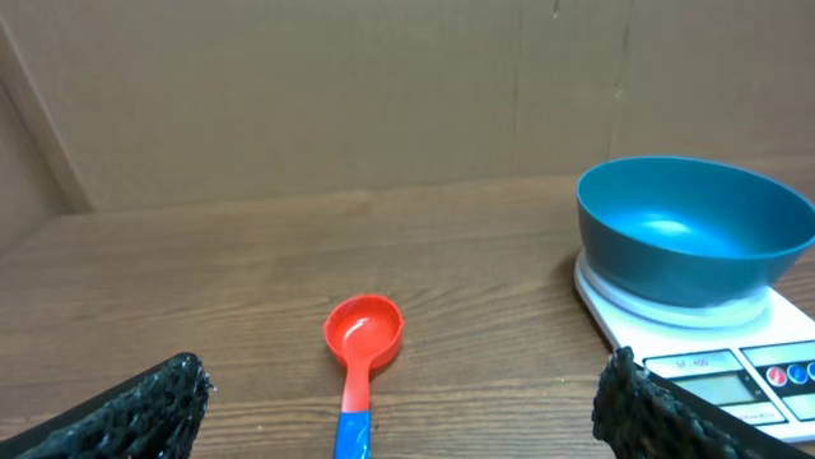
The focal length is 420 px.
Operator: Which one are the fingertips closer to: the blue bowl near [697, 230] or the white plastic scale near [731, 351]?
Robot: the white plastic scale
Operator: fingertips to the glossy red plastic scoop near [363, 325] under 370 mm? (yes/no)
Robot: yes
